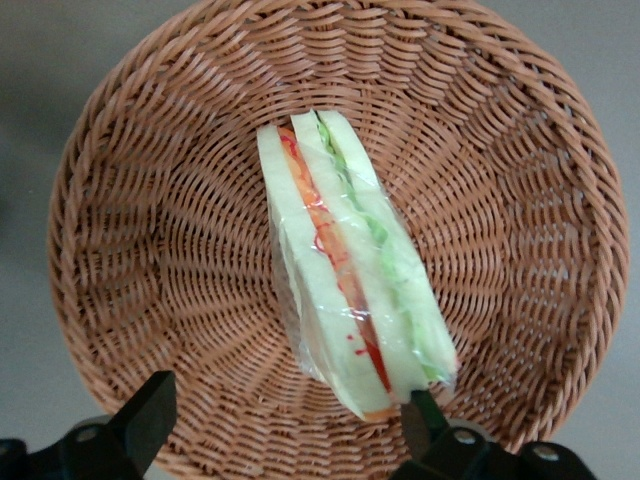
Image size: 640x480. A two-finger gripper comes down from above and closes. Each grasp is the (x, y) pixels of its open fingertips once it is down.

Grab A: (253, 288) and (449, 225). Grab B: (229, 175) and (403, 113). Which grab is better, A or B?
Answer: A

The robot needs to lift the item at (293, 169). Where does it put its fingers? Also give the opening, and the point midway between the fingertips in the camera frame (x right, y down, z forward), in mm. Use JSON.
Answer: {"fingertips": [[277, 320], [425, 224]], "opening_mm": 75, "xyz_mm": [11, 12, 164]}

